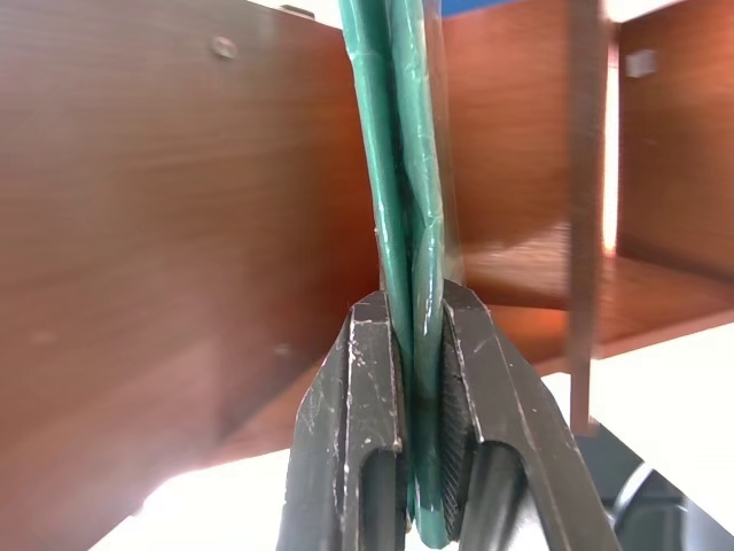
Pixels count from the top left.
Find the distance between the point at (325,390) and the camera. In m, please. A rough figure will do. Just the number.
0.07
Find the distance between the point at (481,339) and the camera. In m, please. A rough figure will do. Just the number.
0.07
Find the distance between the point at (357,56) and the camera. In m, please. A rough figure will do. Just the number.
0.07
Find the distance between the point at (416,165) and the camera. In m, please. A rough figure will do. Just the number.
0.07
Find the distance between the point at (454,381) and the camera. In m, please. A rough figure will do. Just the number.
0.07
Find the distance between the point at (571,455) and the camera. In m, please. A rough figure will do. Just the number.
0.06
